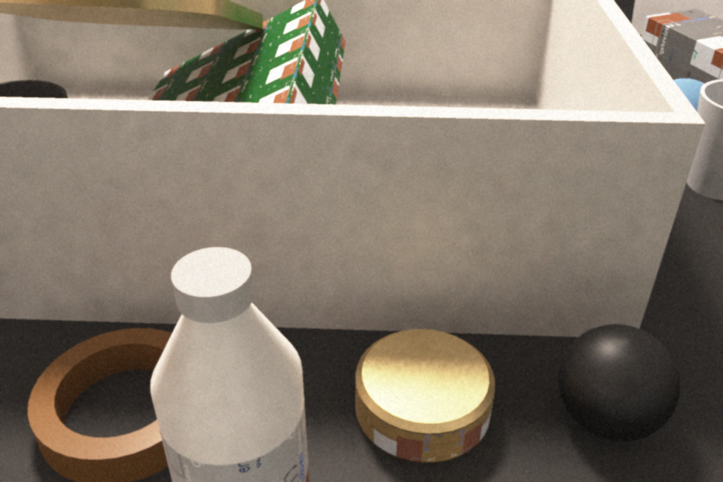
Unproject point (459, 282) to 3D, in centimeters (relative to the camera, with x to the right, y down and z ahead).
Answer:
(6.7, 2.8, 48.8)

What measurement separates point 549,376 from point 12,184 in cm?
37.1

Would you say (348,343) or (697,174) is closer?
(348,343)

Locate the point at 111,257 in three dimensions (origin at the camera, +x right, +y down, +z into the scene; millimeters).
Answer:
(-169, 11, 487)

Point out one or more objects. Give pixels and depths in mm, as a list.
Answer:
- bottle (227,380): 278 mm
- can (424,395): 423 mm

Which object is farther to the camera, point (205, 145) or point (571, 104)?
point (571, 104)

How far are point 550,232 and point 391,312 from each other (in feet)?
0.405

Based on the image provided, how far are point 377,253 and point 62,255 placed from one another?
8.44 inches

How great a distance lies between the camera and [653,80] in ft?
1.507

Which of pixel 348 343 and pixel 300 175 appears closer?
pixel 300 175

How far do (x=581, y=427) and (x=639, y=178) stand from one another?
0.158m

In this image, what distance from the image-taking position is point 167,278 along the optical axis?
0.496 m

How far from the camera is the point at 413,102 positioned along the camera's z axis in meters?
0.813

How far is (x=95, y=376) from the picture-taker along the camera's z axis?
473mm

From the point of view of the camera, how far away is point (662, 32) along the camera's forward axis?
0.818m

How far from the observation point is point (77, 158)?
0.442 m

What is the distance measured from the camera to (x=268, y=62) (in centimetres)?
60.5

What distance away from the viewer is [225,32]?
0.790m
